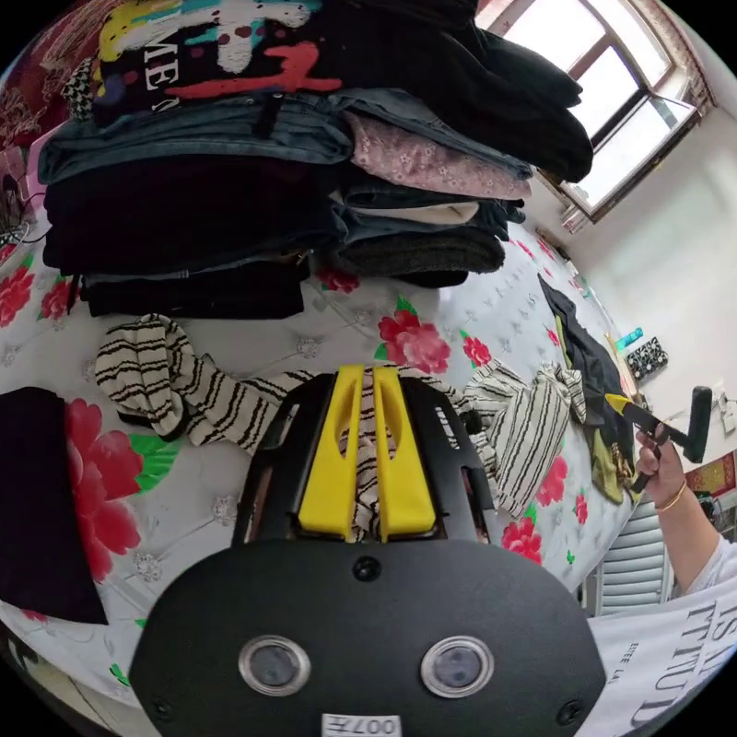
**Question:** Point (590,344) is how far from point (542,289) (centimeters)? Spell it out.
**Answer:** twenty-nine centimetres

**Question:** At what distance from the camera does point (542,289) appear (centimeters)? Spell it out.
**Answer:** eighty-six centimetres

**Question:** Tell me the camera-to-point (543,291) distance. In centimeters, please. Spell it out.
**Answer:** eighty-six centimetres

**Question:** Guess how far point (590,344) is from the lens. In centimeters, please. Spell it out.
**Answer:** seventy-five centimetres

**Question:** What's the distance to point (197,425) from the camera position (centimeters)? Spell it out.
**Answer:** twenty-two centimetres

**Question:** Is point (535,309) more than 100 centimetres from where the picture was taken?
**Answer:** no

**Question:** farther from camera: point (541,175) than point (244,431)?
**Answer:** yes

